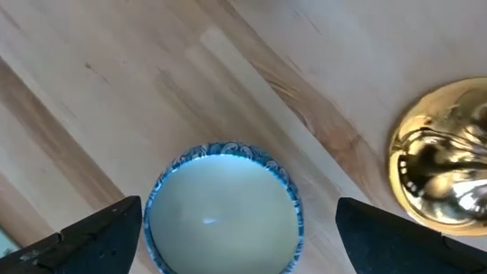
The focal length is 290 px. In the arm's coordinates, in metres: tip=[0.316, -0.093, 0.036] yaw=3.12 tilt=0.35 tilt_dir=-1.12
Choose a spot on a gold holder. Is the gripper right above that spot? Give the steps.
Gold holder: pixel (445, 149)
Going straight down, the gripper lands at: (242, 216)
Error right in the picture ~ 0.080 m
Error up in the picture ~ 0.025 m
Picture right, in the arm's axes = (cos(yaw), sin(yaw)) = (cos(3.12), sin(3.12)) = (-1.000, 0.022)
Picture up, in the arm's axes = (-sin(yaw), cos(yaw)) = (-0.022, -1.000)
Move = error right * picture right + error up * picture up = 0.080 * (-1.000, 0.022) + 0.025 * (-0.022, -1.000) = (-0.081, -0.023) m
New position = tip + move = (0.316, -0.093) + (-0.081, -0.023) = (0.235, -0.116) m
Distance to move = sqrt((-0.081)**2 + (-0.023)**2) = 0.084 m
Lined up (within 0.02 m)? 0.084 >= 0.02, so no
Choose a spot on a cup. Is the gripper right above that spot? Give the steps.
Cup: pixel (224, 222)
Going straight down, the gripper lands at: (242, 216)
Error right in the picture ~ -0.006 m
Error up in the picture ~ -0.002 m
Picture right, in the arm's axes = (cos(yaw), sin(yaw)) = (cos(3.12), sin(3.12)) = (-1.000, 0.022)
Picture up, in the arm's axes = (-sin(yaw), cos(yaw)) = (-0.022, -1.000)
Move = error right * picture right + error up * picture up = -0.006 * (-1.000, 0.022) + (-0.002) * (-0.022, -1.000) = (0.006, 0.002) m
New position = tip + move = (0.316, -0.093) + (0.006, 0.002) = (0.322, -0.091) m
Distance to move = sqrt(0.006**2 + 0.002**2) = 0.006 m
Lined up (within 0.02 m)? 0.006 < 0.02, so yes
